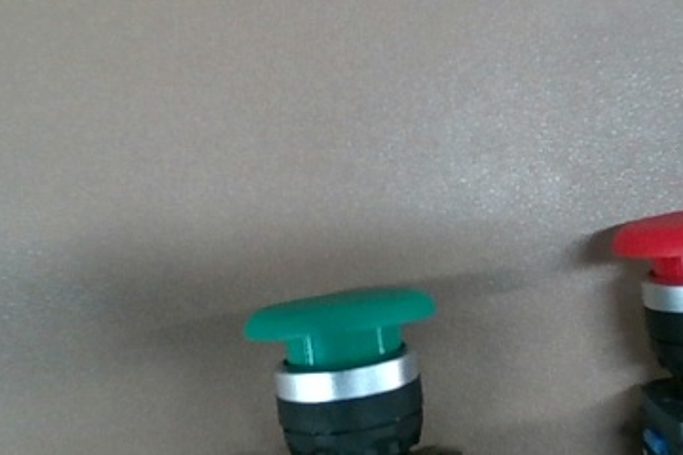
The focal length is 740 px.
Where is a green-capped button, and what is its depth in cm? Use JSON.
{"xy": [342, 330], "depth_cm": 14.1}
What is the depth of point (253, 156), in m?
0.17
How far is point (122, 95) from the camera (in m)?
0.17
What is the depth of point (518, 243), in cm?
16.9
